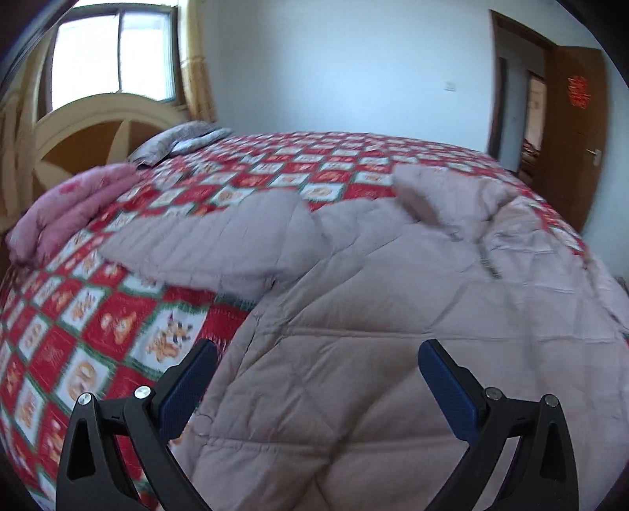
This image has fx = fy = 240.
<question>Looking at this photo, would you say the spot at (332, 168) is nearer to the camera than the spot at (410, 151)?</question>
<answer>Yes</answer>
<question>I want to know how far the spot at (463, 251) is from the spot at (410, 151). Round it. Reply in plain English.</question>
<answer>Around 0.67 m.</answer>
<question>Give me the depth of the spot at (463, 251). Round it. Reply in plain English.</question>
<answer>Depth: 0.25 m.</answer>
<question>Is it the spot at (259, 123) or the spot at (388, 100) that's closer to the camera? Reply in plain English.</question>
<answer>It's the spot at (388, 100).</answer>
<question>Need depth of the spot at (121, 375) from the camera. Round it. Reply in plain English.</question>
<answer>The camera is 0.16 m from the spot at (121, 375).</answer>
